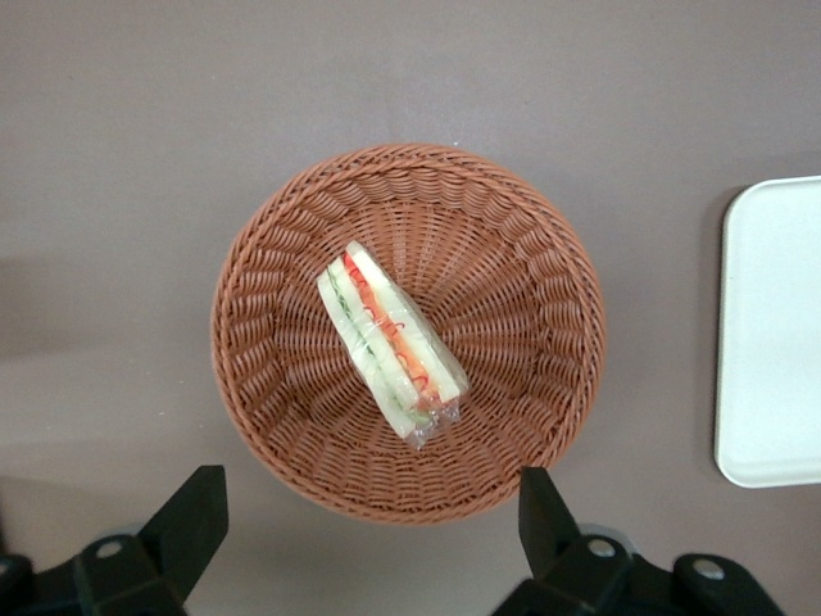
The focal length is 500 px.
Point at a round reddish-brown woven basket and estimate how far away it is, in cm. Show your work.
Location: (494, 266)
Opposite edges: (212, 333), (604, 333)
Apparent size = 604 - 212 = 392 px
Real size: about 28.8 cm
Distance from the camera = focal length * real size / apparent size = 500 * 28.8 / 392 = 36.7 cm
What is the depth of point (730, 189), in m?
0.40
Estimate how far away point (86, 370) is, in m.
0.43
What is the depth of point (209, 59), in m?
0.38
